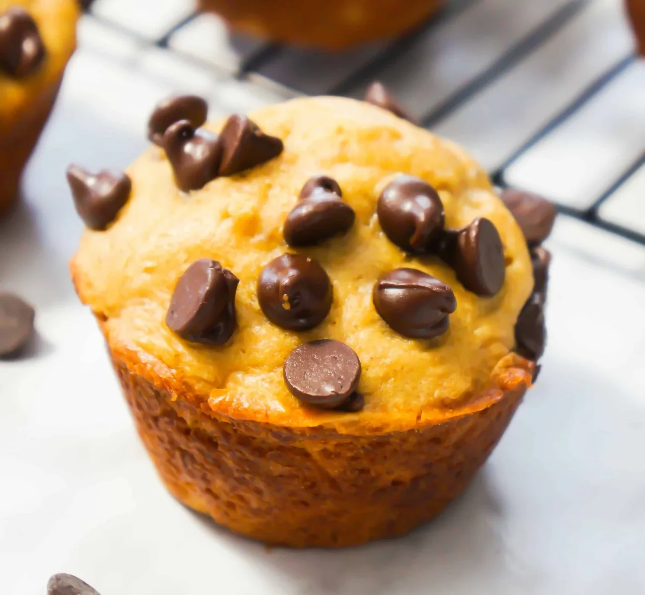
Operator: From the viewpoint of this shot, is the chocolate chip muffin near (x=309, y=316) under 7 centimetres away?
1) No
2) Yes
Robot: 1
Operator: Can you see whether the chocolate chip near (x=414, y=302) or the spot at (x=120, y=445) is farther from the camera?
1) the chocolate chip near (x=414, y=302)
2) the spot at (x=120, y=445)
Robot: 2
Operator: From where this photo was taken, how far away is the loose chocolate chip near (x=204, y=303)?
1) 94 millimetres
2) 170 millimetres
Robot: 2
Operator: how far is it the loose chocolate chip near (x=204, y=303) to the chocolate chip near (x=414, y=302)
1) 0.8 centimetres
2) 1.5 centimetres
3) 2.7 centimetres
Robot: 3
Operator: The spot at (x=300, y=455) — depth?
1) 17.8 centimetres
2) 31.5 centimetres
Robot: 1
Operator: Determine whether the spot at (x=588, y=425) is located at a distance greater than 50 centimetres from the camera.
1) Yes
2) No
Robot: 2
